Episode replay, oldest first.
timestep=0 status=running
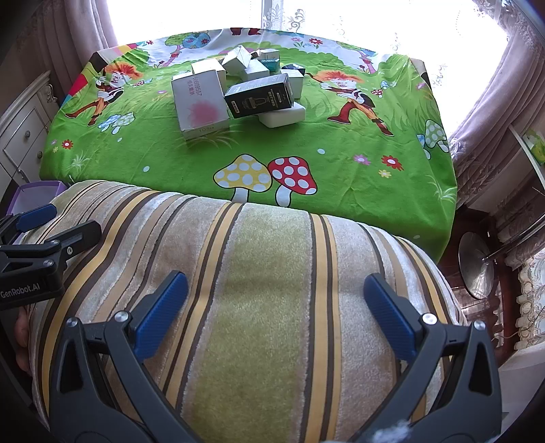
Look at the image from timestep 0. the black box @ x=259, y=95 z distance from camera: 23.5 cm
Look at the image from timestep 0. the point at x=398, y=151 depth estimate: 27.6 cm
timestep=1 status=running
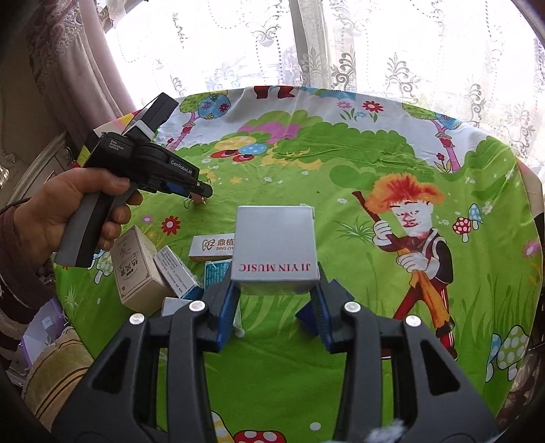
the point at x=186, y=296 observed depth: 17.6 cm
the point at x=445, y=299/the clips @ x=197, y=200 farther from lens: the clips @ x=197, y=200
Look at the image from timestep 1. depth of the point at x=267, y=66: 47.3 cm
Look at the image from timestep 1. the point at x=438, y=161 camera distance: 27.6 cm
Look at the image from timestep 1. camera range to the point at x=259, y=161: 35.5 cm
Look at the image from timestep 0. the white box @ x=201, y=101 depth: 23.3 cm
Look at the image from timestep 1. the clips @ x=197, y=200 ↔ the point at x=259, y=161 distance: 12.6 cm
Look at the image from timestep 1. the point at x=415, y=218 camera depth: 23.2 cm
